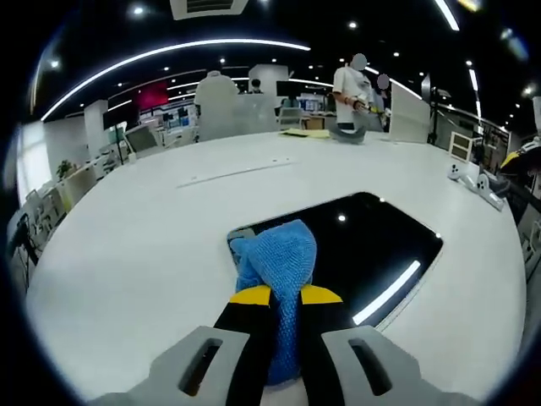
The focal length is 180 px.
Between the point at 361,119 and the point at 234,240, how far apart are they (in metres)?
1.579

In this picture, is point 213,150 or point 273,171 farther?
point 213,150

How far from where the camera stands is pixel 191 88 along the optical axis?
15.475 ft

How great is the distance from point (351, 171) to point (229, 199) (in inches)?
10.50

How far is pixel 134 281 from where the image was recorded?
129 mm

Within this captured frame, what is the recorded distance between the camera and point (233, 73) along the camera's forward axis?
4.756 metres

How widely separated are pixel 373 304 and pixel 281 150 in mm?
492

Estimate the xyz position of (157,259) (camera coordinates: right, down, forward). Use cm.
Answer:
(-13.6, 5.8, 16.0)

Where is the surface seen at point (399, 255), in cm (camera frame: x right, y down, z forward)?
(12.2, 5.0, 14.9)

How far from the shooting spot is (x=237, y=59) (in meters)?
4.061

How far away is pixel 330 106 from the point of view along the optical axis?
5046mm

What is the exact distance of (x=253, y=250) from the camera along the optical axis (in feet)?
0.427

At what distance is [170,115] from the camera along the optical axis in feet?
15.862

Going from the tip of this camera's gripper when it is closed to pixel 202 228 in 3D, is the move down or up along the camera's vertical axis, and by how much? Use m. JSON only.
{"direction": "up", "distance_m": 0.023}

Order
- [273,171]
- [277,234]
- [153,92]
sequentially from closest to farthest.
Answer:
[277,234] → [273,171] → [153,92]

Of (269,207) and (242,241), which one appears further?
(269,207)

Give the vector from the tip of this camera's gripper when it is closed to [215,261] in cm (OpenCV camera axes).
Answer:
(-6.0, 0.3, 3.8)

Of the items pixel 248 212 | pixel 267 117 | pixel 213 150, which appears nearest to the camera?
pixel 248 212

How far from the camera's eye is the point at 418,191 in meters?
0.284

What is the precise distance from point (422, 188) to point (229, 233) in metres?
0.390

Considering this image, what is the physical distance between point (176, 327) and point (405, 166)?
60.7cm

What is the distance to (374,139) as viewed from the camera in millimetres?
849

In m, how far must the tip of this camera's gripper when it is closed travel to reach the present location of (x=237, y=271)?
0.046

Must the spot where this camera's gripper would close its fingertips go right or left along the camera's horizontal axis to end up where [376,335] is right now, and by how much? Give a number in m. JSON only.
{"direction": "right", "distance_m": 0.041}

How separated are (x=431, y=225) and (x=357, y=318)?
0.197 meters

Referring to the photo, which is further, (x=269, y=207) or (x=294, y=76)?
(x=294, y=76)

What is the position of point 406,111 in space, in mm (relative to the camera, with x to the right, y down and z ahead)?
(814, -617, 817)
